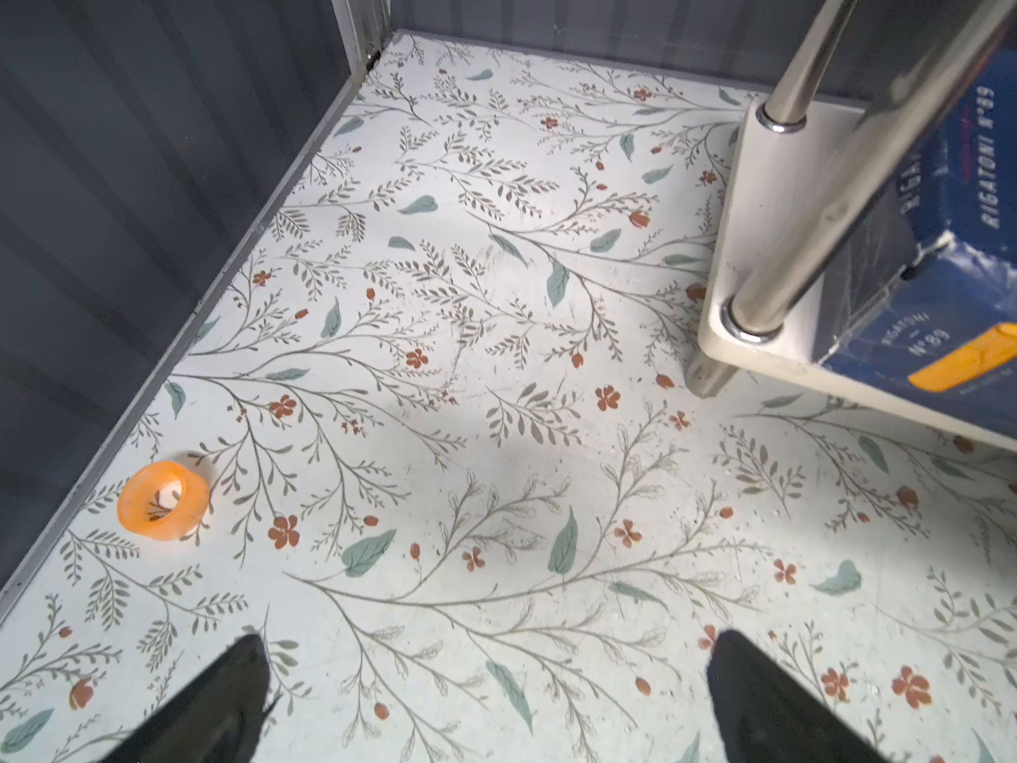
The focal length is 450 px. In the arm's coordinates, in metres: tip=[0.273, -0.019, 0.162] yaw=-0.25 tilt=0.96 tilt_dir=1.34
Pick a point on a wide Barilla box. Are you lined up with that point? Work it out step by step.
Wide Barilla box: pixel (993, 327)
Spot straight below the gripper: (494, 659)
Gap right in the image ~ 0.183 m
Gap up in the image ~ 0.096 m
Image right, in the arm's axes = (cos(yaw), sin(yaw)) = (cos(-0.25), sin(-0.25)) = (0.969, -0.247)
Image up, in the arm's axes = (-sin(yaw), cos(yaw)) = (0.247, 0.969)
Move = gap right * image right + gap up * image up = 0.183 * (0.969, -0.247) + 0.096 * (0.247, 0.969) = (0.201, 0.048) m
New position = tip + move = (0.273, -0.019) + (0.201, 0.048) = (0.474, 0.029) m
Length of the move = sqrt(0.201**2 + 0.048**2) = 0.207 m
Lined up (within 0.02 m)? 0.207 >= 0.02, so no
